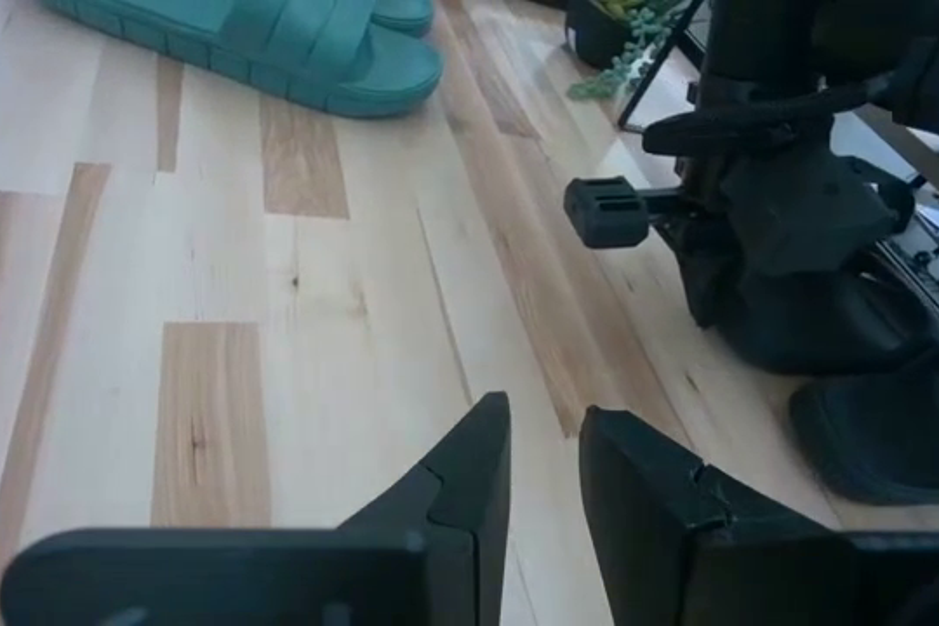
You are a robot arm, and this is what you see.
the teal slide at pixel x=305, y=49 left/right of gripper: left
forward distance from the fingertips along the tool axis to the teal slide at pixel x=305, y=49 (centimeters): 28.8
